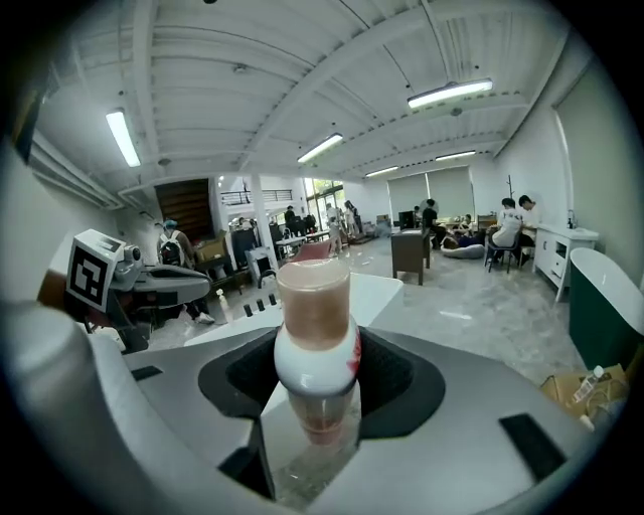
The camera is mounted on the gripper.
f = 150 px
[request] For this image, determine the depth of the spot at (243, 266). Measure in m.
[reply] 3.51 m
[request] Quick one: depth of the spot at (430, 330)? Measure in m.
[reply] 1.18 m
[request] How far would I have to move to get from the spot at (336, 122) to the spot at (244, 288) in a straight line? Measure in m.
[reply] 3.84 m
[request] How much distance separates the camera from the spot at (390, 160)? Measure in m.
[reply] 4.13 m
